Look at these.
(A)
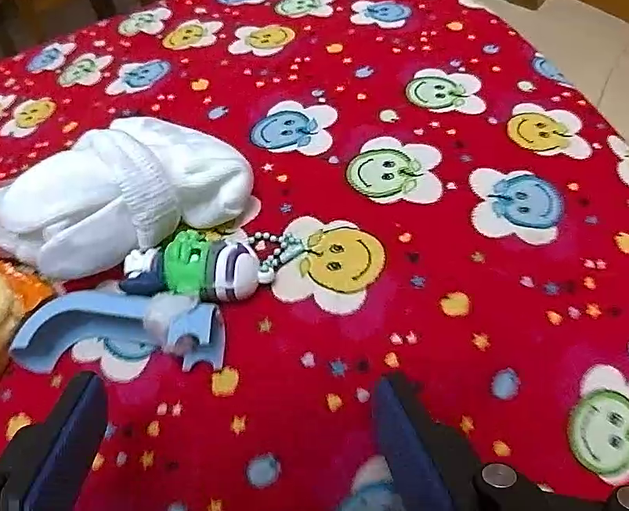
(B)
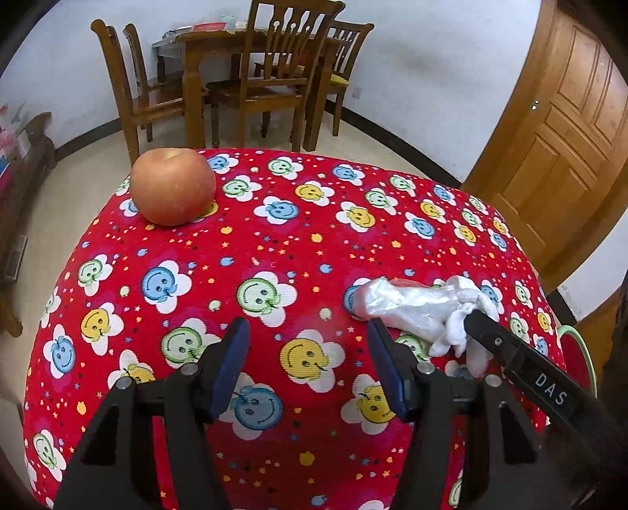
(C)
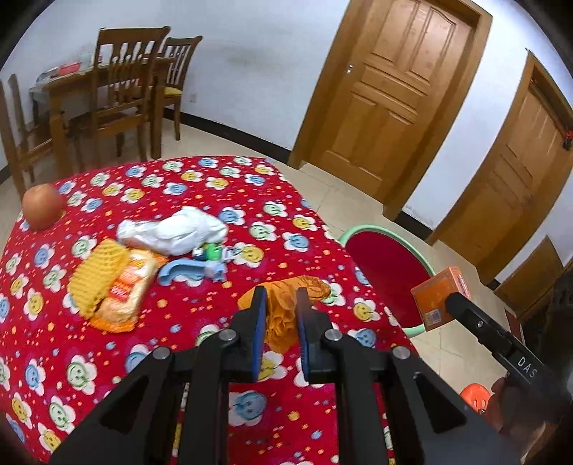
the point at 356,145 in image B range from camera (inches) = 62
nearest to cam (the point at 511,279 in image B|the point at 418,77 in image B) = point at 511,279 in image B
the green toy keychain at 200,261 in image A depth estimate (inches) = 6
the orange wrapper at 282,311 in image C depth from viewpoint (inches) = 4
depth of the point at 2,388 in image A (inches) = 6
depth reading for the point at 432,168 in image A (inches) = 7
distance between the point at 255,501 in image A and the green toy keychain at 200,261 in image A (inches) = 3
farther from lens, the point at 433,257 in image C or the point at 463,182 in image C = point at 433,257 in image C
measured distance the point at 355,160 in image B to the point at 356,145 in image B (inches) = 9
